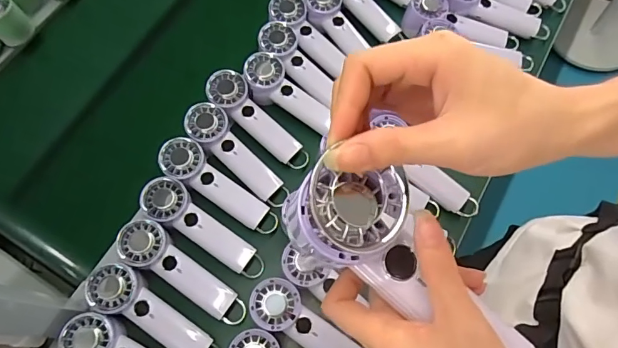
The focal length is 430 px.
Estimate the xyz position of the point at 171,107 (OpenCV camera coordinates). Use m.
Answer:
(-0.253, -0.121, 0.798)

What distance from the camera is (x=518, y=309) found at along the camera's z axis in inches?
15.63

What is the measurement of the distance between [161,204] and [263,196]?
0.143 meters

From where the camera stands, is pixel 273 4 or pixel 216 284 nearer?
pixel 216 284

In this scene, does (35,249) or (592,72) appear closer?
(35,249)

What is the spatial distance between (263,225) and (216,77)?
23.6 centimetres

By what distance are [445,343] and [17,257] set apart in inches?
32.63

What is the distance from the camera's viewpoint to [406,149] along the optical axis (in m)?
0.209

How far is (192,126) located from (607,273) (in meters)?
0.520

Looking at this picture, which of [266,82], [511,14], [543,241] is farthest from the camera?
[511,14]

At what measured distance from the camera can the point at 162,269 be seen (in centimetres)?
58.9

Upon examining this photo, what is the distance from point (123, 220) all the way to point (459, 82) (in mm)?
670

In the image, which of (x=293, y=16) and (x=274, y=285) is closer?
(x=274, y=285)

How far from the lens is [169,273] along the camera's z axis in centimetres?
58.9

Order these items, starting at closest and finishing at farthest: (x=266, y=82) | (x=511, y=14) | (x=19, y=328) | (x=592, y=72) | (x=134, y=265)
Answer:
(x=19, y=328) < (x=134, y=265) < (x=266, y=82) < (x=511, y=14) < (x=592, y=72)

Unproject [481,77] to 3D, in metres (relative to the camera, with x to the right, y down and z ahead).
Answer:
(0.084, -0.047, 0.210)

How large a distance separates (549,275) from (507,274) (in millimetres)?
57

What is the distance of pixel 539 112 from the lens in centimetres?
20.9

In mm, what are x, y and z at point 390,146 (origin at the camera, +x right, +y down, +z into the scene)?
(39, -13, 210)

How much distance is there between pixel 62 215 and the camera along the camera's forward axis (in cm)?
73.3

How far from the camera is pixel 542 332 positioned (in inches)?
13.82

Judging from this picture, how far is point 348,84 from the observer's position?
0.216m

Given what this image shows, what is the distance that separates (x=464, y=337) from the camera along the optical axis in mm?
225
